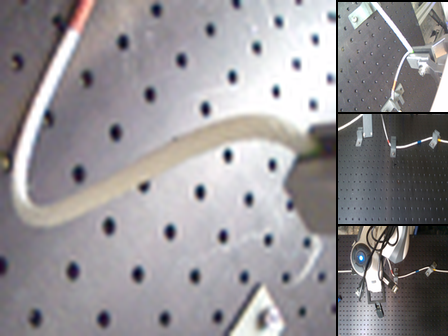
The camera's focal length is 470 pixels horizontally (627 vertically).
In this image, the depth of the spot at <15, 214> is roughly 20.6 cm.
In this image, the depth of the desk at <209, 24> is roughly 26.2 cm.
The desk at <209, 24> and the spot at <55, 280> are 13.7 cm apart.
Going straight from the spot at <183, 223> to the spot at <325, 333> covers 13.5 cm.
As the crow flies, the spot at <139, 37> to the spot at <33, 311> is 11.8 cm.
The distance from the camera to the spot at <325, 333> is 30.9 cm.
